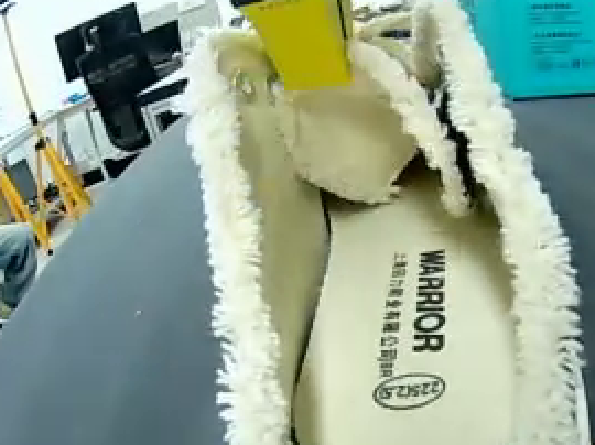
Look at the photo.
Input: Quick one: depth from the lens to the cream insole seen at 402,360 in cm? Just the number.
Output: 10.8
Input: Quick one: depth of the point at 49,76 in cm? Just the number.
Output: 295.1
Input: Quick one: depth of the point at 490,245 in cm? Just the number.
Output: 13.2
